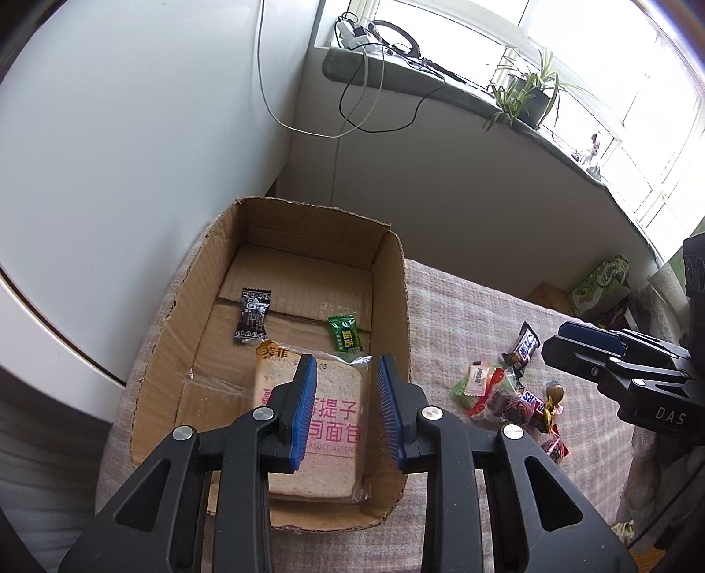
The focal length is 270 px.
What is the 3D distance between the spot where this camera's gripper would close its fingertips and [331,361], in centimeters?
5.9

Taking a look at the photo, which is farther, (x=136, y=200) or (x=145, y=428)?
(x=136, y=200)

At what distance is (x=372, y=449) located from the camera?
0.18 metres

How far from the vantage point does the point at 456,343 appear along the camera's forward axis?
28.2 cm

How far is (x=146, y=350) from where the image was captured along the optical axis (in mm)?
198

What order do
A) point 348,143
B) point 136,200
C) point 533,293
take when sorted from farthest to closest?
point 533,293, point 348,143, point 136,200

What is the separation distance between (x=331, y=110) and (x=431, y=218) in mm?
383

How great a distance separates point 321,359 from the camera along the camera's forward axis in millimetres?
189

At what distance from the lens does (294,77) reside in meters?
0.41

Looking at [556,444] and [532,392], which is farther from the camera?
[532,392]

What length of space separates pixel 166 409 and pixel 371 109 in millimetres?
617

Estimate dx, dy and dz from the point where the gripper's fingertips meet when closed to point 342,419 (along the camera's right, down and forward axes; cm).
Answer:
(-0.3, 4.8, 3.2)

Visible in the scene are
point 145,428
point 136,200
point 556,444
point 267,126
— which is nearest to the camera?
point 145,428

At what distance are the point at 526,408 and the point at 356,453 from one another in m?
0.18

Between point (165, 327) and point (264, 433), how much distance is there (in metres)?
0.13

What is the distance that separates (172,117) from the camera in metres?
0.16

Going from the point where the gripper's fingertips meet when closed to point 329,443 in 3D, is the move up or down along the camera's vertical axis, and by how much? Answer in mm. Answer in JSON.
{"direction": "down", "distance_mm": 61}

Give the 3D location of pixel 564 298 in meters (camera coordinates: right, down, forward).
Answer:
(0.861, 0.022, 0.821)

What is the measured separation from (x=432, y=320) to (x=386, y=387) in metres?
0.21

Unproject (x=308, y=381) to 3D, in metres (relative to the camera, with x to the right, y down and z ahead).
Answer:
(-0.015, 0.034, 0.099)

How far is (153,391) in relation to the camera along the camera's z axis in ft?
0.45

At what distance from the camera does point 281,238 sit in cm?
28.3

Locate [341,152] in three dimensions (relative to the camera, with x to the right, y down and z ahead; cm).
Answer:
(-1.4, -33.4, 58.6)

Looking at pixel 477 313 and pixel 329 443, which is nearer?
pixel 329 443

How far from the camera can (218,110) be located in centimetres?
23.1

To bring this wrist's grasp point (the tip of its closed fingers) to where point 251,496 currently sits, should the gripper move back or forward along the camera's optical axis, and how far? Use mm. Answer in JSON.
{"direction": "back", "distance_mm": 85}
